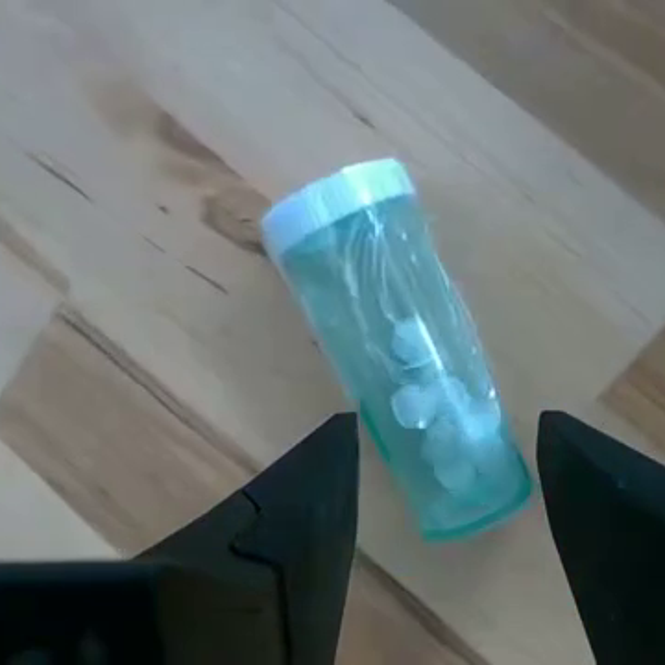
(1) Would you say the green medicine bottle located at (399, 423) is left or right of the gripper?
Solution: Left.
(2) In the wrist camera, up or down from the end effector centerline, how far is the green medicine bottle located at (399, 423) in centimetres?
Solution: 0.3 centimetres up.
